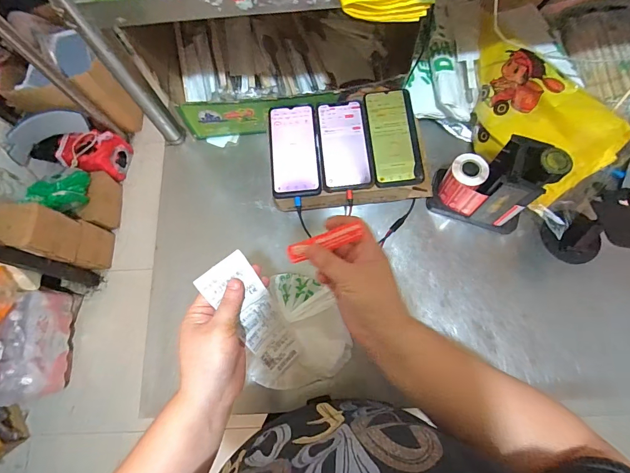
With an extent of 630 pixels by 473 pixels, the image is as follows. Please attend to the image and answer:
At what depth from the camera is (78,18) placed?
1.378 feet

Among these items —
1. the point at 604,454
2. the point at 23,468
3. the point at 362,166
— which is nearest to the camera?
the point at 604,454

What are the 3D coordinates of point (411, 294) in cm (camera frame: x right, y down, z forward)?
(15.4, 9.2, 56.4)

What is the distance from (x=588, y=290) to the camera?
576 mm

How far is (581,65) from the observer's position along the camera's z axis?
628 millimetres

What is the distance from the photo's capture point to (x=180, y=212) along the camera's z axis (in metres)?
0.649

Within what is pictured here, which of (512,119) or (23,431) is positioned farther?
(23,431)

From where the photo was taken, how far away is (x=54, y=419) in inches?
47.58

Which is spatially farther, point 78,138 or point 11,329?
point 78,138

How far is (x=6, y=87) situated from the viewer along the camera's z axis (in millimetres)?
1140

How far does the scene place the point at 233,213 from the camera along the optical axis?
0.653 metres

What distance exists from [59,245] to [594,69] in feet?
4.589

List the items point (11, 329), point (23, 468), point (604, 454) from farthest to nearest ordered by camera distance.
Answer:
point (23, 468), point (11, 329), point (604, 454)

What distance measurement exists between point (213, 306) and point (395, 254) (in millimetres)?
330

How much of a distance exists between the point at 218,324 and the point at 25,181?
129.4 cm

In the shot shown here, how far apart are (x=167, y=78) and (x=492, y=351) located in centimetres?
66.7

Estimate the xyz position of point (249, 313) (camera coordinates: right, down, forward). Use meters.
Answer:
(-0.071, 0.083, 0.383)

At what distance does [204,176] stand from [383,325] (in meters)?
0.479

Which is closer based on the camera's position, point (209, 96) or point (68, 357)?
point (209, 96)

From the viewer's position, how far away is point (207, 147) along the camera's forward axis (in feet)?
2.189

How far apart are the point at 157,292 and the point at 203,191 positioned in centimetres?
19.9

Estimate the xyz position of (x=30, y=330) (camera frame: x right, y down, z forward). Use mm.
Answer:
(-879, 289, 1088)

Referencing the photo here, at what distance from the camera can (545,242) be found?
0.568m
